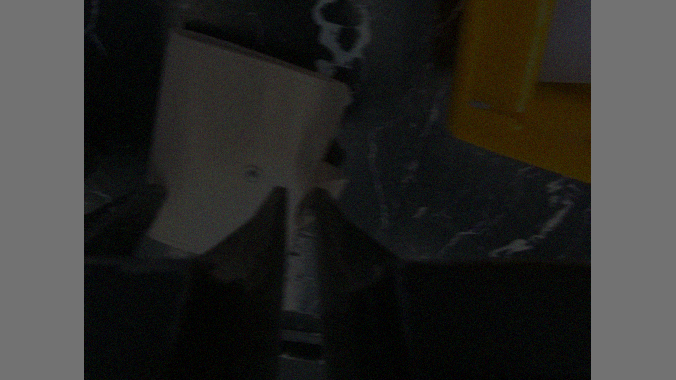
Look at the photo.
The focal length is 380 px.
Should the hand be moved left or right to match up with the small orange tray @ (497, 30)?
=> right
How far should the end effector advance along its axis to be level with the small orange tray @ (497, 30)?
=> 30 mm
